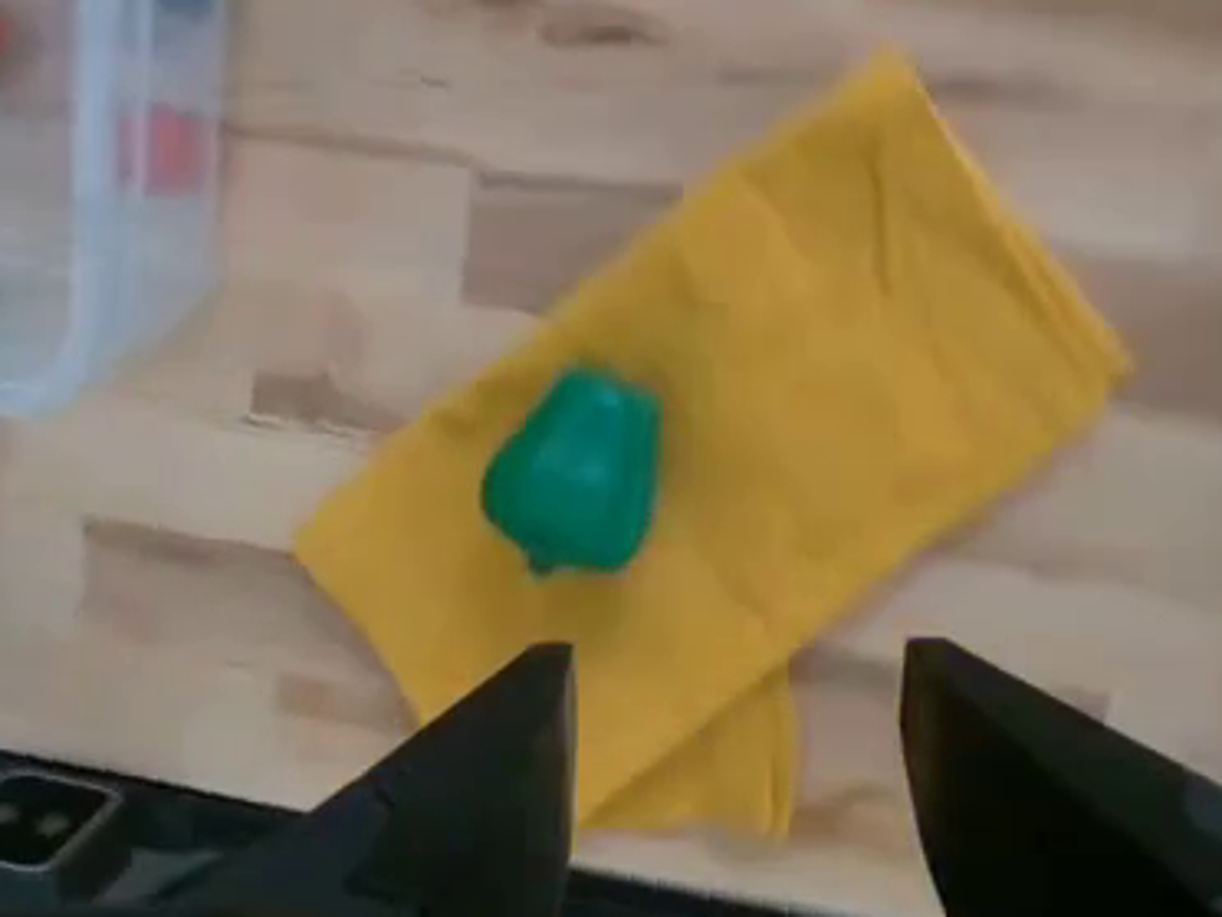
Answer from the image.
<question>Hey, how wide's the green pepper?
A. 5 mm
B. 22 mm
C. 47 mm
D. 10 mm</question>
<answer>C.</answer>
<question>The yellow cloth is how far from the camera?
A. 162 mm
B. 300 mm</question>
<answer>B.</answer>
